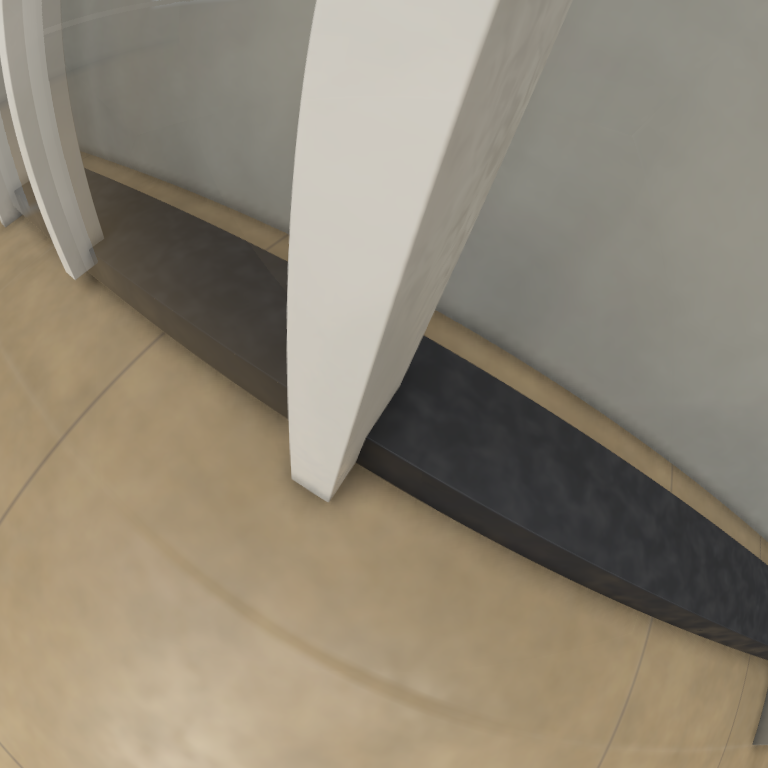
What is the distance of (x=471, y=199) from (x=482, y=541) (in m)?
0.446

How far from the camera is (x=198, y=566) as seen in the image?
38.0 cm

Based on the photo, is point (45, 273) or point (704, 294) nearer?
point (704, 294)

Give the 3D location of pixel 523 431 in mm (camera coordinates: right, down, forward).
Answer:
(194, 66, 482)

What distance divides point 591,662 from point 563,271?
62.2 centimetres

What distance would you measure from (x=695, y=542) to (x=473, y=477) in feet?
1.532

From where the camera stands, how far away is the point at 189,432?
47.0 centimetres

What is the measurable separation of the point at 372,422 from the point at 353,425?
136 millimetres

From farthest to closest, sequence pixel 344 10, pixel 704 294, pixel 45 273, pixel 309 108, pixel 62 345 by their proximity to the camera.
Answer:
pixel 45 273 > pixel 62 345 > pixel 704 294 > pixel 309 108 > pixel 344 10

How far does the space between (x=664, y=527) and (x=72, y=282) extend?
3.935ft

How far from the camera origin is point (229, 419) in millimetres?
495

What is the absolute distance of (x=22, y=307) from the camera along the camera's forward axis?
49.3 cm

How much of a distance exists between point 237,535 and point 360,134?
1.481 feet

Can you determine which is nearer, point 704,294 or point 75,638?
point 75,638

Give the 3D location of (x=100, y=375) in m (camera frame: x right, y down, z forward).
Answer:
(-0.463, -0.014, 0.475)

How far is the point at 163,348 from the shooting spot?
0.529 m

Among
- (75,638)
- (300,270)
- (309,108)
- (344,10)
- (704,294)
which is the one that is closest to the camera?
(344,10)

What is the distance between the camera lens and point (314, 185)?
133mm

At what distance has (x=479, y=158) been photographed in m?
0.150

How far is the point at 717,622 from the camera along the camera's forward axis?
0.356 meters

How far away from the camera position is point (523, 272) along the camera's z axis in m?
0.549

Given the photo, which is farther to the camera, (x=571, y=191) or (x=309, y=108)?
(x=571, y=191)

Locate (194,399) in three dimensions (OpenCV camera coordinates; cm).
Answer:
(-28.2, 2.3, 49.8)
